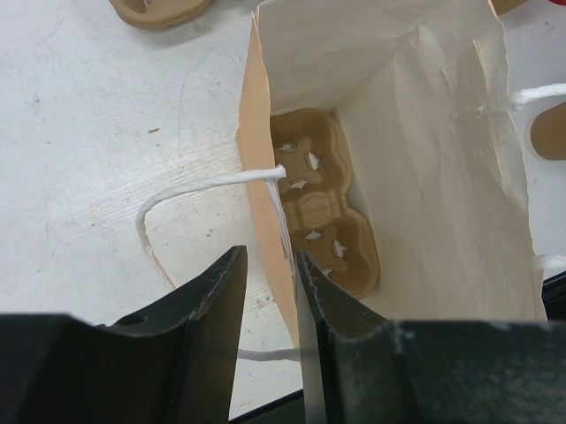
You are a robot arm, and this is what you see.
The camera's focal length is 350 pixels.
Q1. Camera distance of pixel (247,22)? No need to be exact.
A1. 0.40 m

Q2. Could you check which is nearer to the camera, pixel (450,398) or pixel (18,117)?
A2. Pixel (450,398)

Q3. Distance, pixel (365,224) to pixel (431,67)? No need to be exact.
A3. 0.20 m

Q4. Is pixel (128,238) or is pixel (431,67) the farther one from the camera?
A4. Pixel (128,238)

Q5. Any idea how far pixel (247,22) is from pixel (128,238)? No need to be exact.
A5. 0.28 m

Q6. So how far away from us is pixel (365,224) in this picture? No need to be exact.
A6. 0.37 m

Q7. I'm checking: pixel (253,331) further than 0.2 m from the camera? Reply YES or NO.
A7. YES

